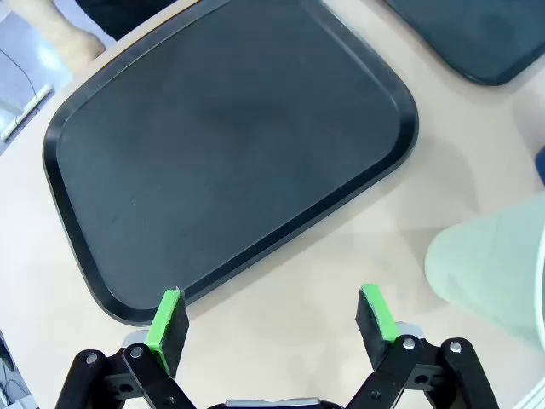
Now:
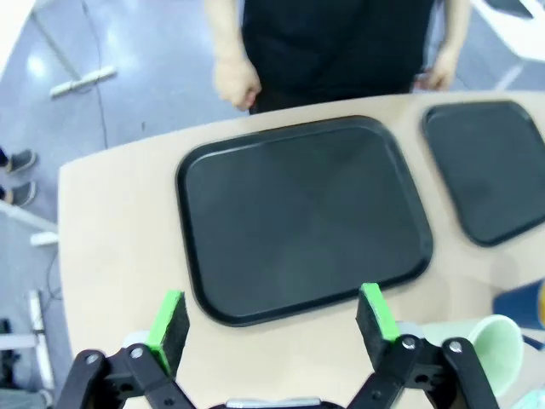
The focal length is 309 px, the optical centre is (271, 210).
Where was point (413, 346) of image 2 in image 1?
on the gripper
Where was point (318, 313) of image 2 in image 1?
[264, 265]
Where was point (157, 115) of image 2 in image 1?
hidden
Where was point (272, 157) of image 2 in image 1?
[142, 76]
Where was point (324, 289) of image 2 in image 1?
[260, 224]
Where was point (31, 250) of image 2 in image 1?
hidden
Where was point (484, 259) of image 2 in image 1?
[499, 104]
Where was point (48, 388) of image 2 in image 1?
out of view
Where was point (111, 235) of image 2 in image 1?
[15, 254]
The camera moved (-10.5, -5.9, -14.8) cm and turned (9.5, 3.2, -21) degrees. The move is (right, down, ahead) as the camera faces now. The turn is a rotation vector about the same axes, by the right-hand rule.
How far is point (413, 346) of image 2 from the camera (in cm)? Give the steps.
Same point in image 1: it moves with the camera, so can't triangulate
Depth by eye ≈ 8.9 cm
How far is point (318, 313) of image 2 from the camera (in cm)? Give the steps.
Same point in image 1: (264, 265)
Lens distortion: small
Corrected for the turn = (264, 265) rotated by (-9.5, -3.2, 21) degrees = (217, 309)
Disparity in x = 217 - 318 = -101 px
Pixels from centre = 217 - 271 = -54 px
Depth = (focal length · move right - pixels from centre · move ahead) / disparity = (309 · (-10.5) - (-54) · (-14.8)) / (-101) = (-3244.5 - 799.2) / (-101) = -4043.7 / (-101) = 40.0 cm
